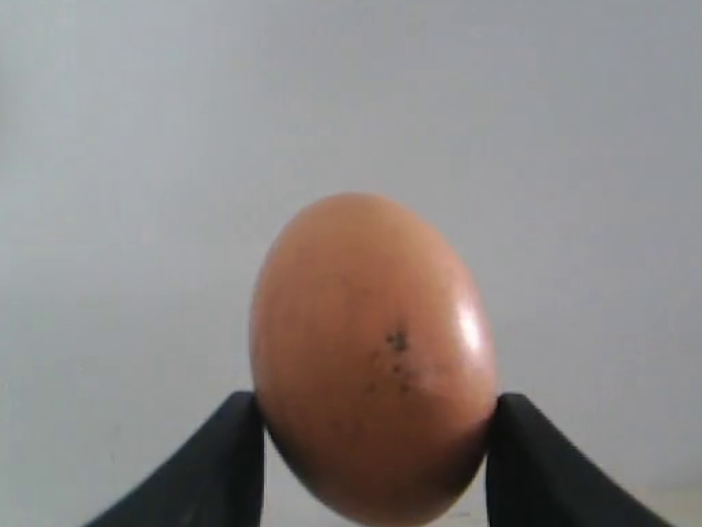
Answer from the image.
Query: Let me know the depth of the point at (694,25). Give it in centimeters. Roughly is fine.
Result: About 35 cm
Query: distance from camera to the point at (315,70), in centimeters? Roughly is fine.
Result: About 30 cm
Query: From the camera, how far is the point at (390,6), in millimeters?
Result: About 301 mm
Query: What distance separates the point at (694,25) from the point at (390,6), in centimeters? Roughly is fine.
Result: About 17 cm
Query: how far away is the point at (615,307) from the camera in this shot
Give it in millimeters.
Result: About 437 mm
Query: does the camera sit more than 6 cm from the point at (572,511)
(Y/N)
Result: Y
